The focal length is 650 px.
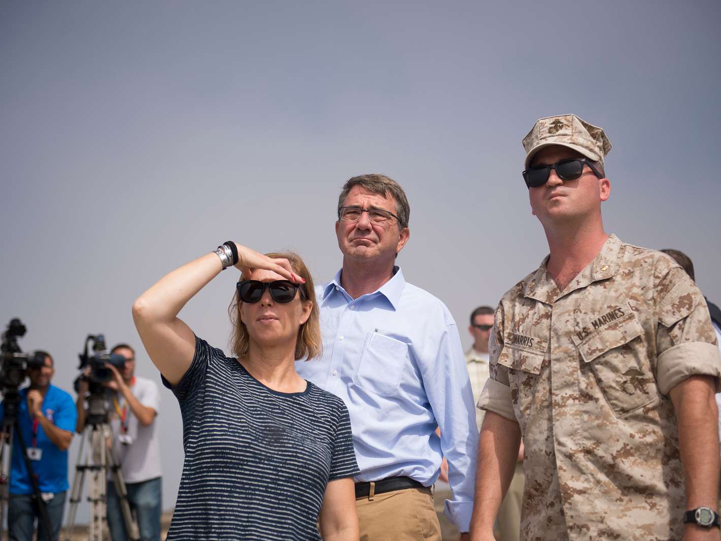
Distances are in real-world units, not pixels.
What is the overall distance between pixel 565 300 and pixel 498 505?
2.56 feet

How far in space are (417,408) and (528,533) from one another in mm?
751

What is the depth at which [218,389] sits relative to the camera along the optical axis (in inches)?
88.4

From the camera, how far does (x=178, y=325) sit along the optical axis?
2235 mm

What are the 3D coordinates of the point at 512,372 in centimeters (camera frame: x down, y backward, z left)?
(38, -242, -56)

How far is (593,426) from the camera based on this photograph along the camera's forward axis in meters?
2.09

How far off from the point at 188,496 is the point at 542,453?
3.87 ft

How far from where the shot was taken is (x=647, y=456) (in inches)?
79.2

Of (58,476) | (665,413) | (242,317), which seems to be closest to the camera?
(665,413)

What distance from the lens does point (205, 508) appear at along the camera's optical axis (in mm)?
2053

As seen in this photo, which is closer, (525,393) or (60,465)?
(525,393)

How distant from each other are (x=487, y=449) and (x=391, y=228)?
1.15 m

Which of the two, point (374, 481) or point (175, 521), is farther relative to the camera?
point (374, 481)

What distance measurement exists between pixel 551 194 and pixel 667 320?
23.0 inches

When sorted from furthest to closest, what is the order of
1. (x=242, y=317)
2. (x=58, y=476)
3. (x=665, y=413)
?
(x=58, y=476) → (x=242, y=317) → (x=665, y=413)

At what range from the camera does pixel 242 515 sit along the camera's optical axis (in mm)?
2042

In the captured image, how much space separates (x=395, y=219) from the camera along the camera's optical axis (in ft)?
10.4

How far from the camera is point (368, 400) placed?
110 inches

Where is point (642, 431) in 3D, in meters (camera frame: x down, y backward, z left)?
(0.50, -2.04, -0.88)

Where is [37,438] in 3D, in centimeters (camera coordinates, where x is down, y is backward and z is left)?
(154, -602, 296)

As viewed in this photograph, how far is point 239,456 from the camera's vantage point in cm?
211

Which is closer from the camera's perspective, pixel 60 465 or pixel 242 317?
pixel 242 317

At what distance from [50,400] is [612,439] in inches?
220
